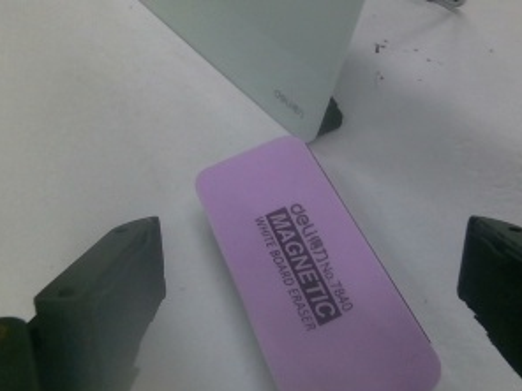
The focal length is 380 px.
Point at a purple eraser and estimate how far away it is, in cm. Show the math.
Pixel: (348, 349)
Edges: (249, 316), (374, 254)
Size in the image = sqrt((374 - 249)**2 + (316 - 254)**2) = 140 px
Physical size ~ 4.9 cm
Depth = focal length * physical size / size in the image = 380 * 4.9 / 140 = 13.3 cm
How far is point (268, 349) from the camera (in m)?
0.126
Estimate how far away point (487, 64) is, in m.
0.214
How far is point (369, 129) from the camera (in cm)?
19.9
